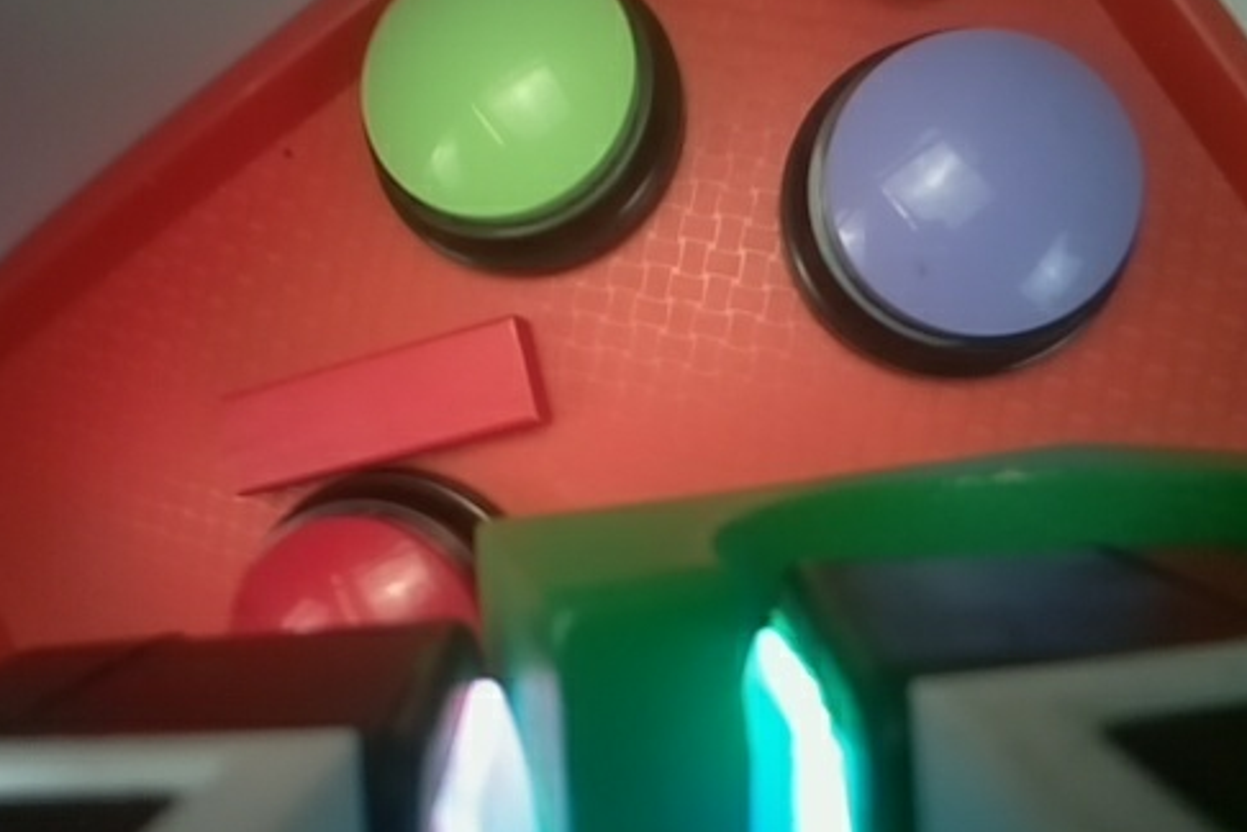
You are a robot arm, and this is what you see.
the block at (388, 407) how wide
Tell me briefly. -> About 3 cm across.
